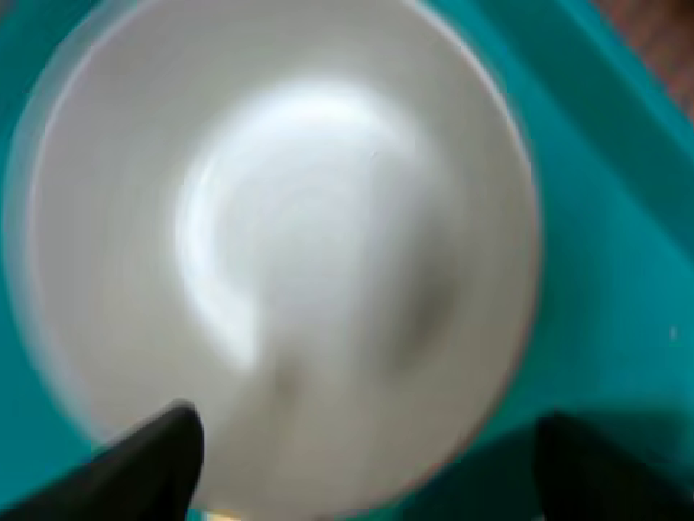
Is the teal serving tray seen at (x=629, y=333) less than 20 cm away from where the picture was taken? yes
From the camera, how far is the spot at pixel (x=684, y=23)? 11.7 cm
Find the depth of the white round bowl seen at (x=284, y=246). 15.1 cm
closer to camera: the spot at pixel (x=391, y=382) or the spot at pixel (x=49, y=375)? the spot at pixel (x=391, y=382)
